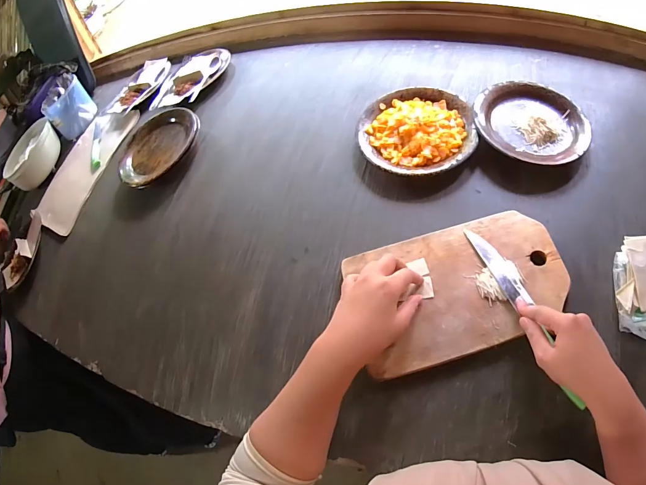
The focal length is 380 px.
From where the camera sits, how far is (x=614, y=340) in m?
0.349

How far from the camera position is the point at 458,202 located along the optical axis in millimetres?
498

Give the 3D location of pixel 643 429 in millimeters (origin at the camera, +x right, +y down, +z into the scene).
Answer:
(297, 189, 237)

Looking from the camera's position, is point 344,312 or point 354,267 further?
point 354,267

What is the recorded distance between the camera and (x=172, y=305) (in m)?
0.549

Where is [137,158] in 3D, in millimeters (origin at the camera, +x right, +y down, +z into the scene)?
(-392, -168, 710)

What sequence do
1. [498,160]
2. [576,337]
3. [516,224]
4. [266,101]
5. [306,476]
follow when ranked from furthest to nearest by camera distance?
1. [266,101]
2. [498,160]
3. [516,224]
4. [306,476]
5. [576,337]

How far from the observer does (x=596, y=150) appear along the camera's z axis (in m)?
0.470

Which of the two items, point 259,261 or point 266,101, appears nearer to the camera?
point 259,261

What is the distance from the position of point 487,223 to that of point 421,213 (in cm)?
9.4

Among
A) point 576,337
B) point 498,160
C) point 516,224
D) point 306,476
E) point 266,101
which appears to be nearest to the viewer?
point 576,337

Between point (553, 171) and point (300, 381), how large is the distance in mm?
439

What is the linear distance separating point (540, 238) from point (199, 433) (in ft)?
4.892

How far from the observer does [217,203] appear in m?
0.610

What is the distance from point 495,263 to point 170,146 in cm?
62.9

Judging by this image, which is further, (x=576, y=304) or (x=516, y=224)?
(x=516, y=224)

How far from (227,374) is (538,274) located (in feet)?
1.361

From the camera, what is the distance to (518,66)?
0.596 metres

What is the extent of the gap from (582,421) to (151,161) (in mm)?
814

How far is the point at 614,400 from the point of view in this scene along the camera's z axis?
0.261m

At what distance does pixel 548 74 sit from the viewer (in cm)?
57.4

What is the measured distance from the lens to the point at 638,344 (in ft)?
1.097

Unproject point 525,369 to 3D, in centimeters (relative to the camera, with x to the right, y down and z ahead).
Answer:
(22.2, 14.6, 36.8)
